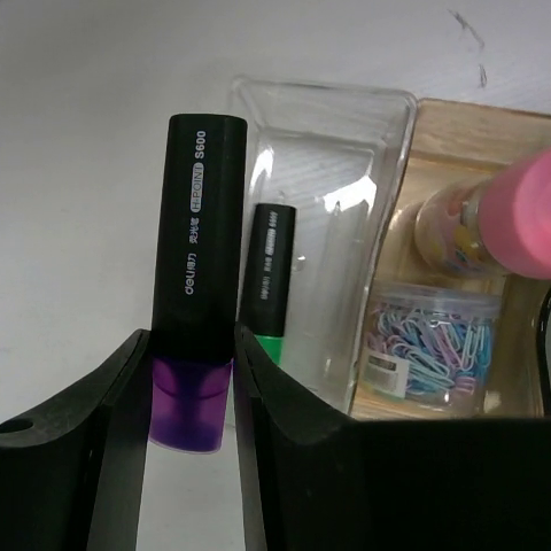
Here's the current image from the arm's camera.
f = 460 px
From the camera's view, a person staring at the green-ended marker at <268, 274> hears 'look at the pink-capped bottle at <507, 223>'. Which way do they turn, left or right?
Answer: right
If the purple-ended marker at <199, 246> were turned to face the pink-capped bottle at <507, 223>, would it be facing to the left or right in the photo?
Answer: right
